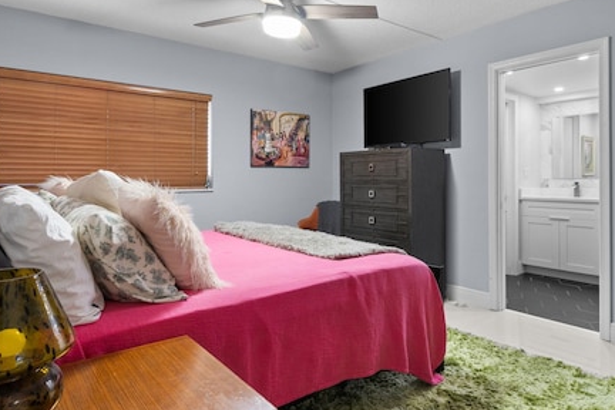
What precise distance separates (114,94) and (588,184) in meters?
5.31

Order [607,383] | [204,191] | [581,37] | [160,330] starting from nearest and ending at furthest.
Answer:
[160,330] → [607,383] → [581,37] → [204,191]

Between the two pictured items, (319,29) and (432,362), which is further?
(319,29)

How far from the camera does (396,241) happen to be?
383 centimetres

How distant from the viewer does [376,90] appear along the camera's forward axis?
14.8 feet

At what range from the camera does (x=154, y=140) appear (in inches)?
160

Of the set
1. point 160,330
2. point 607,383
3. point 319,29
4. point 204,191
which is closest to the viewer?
point 160,330

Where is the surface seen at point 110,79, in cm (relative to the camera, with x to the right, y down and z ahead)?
(-172, -112, 377)

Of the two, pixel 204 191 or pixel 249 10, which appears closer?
pixel 249 10

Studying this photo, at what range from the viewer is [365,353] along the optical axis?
203 cm

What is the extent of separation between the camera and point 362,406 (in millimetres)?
2129

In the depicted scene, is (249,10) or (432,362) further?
(249,10)

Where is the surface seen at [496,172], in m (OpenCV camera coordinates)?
(1.64, -0.28, 3.57)

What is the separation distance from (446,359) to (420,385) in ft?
1.35

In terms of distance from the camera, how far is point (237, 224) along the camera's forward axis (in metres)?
3.38

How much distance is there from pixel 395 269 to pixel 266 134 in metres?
2.94

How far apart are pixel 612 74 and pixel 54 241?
134 inches

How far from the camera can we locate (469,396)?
86.5 inches

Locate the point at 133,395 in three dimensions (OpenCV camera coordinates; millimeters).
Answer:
(-401, 436, 1055)

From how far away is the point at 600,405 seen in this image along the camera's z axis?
6.87 feet

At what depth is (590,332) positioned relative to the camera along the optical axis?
310cm

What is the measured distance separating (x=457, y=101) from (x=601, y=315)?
206 cm

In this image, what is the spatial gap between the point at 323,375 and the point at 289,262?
1.85ft
